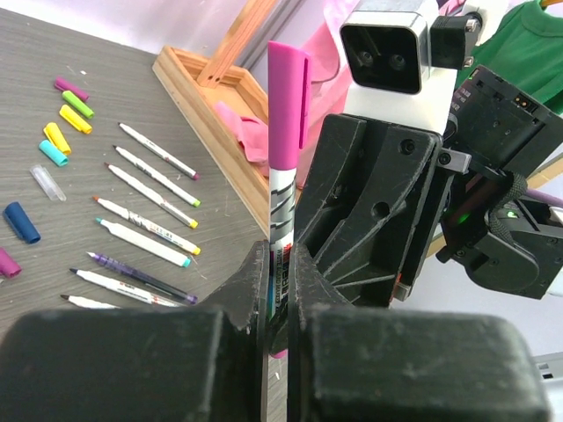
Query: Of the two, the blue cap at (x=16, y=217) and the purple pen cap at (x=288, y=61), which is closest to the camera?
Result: The purple pen cap.
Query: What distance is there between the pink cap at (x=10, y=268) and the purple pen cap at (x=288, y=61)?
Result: Approx. 30 centimetres.
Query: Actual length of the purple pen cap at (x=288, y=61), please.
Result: Approx. 4 centimetres.
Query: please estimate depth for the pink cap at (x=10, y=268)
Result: Approx. 28 centimetres.
